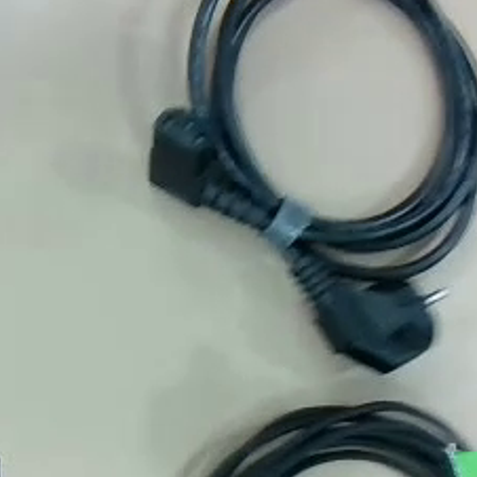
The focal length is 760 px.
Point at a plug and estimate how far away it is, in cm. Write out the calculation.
Position in the image: (180, 142)
Edges: (151, 150), (211, 162)
Span in pixels = √((211 − 151)² + (162 − 150)²) = 61 px
True span ≈ 2.4 cm
Distance from the camera = focal length × true span / span in pixels = 760 × 2.4 / 61 = 29.9 cm
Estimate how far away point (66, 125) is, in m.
0.31
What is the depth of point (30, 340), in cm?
30.6
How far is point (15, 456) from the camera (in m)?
0.30
